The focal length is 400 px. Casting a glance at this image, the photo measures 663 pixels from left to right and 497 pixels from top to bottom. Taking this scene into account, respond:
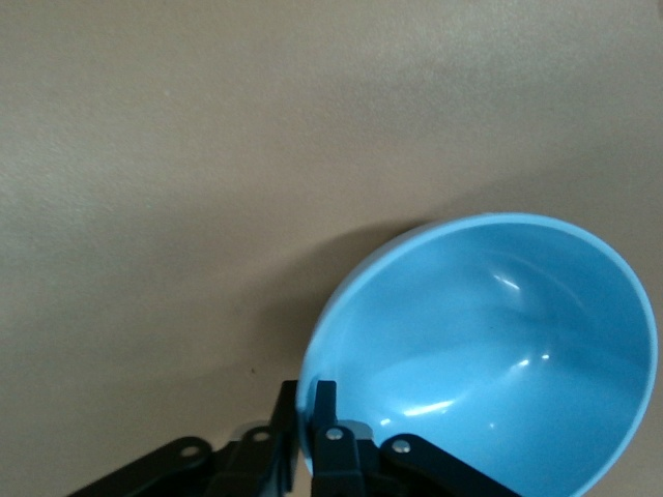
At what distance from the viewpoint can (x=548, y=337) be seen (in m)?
0.19

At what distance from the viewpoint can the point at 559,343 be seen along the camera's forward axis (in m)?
0.18

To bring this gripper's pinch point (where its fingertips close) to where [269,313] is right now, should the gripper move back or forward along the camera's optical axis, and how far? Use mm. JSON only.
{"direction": "forward", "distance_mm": 21}

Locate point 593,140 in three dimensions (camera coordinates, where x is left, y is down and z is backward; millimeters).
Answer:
(-118, -51, -182)

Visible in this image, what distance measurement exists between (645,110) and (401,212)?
0.396ft

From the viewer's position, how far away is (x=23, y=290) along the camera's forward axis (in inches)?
6.76

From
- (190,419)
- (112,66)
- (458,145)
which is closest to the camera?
(112,66)

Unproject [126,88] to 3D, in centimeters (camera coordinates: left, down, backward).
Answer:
(8.1, -6.4, -15.6)

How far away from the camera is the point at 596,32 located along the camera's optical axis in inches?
6.67

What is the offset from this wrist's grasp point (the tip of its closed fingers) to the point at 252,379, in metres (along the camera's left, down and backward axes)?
(0.030, -0.001, -0.030)

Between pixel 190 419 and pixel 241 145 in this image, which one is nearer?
pixel 241 145

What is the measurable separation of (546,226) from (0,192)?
0.693ft

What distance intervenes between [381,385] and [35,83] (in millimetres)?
190

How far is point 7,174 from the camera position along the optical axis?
15.9 cm

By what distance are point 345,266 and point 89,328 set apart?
119 millimetres

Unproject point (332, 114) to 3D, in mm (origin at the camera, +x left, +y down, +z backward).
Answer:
(1, -58, -166)

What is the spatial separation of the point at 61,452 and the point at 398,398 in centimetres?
16.6

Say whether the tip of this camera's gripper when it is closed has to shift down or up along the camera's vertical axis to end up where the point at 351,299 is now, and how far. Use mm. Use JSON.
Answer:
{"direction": "up", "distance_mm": 42}

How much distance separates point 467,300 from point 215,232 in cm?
11.8

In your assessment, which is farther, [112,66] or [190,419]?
[190,419]

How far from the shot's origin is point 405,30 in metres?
0.16

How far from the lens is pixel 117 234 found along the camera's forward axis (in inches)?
6.68

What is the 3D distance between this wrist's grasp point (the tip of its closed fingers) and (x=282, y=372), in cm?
3.4

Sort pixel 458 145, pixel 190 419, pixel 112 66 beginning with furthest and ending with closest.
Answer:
pixel 190 419 > pixel 458 145 > pixel 112 66

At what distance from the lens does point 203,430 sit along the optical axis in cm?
19.9

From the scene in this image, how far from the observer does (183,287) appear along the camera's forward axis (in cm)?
17.9
